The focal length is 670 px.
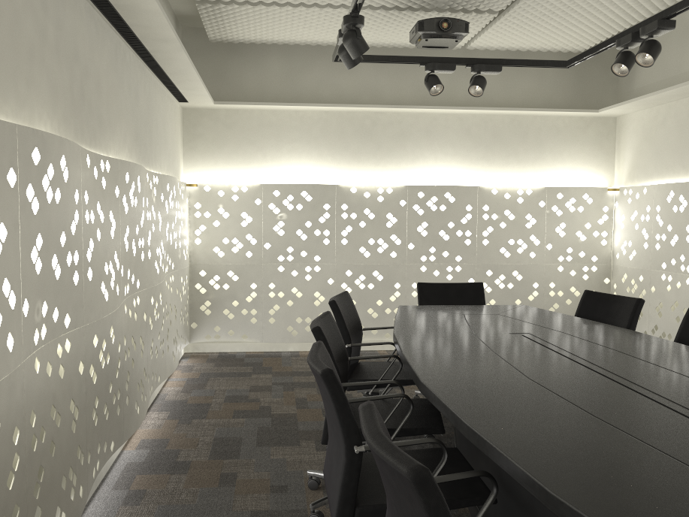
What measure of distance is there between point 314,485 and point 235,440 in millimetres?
749

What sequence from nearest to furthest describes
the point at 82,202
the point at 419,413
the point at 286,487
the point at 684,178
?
the point at 82,202 → the point at 419,413 → the point at 286,487 → the point at 684,178

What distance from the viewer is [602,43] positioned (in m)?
3.60

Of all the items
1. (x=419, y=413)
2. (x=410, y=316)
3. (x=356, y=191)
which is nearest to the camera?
(x=419, y=413)

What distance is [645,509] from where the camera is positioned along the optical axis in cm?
119

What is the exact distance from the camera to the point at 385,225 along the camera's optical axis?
5526 mm

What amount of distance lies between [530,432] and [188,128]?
447 centimetres

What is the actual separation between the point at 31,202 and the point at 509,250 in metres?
4.39

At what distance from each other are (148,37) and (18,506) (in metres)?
2.26

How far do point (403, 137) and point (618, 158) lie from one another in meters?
1.88

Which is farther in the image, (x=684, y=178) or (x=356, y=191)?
(x=356, y=191)

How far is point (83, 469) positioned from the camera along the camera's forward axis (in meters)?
2.40

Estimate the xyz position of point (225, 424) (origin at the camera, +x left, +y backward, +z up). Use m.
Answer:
(0.66, -3.68, -0.92)

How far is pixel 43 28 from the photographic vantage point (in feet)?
7.11

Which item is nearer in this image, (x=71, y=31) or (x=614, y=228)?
(x=71, y=31)

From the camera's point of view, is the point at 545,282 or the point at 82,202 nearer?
the point at 82,202

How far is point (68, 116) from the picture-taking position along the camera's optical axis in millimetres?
2436

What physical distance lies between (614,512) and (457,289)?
9.70ft

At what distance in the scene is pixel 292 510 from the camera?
2.63 m

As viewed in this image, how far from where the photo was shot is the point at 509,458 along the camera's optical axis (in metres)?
1.43

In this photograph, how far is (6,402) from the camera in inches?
66.2

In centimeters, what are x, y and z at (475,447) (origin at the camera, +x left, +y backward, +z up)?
(-50, -256, -72)

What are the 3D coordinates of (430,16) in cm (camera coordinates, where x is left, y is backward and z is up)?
(-57, -447, 162)
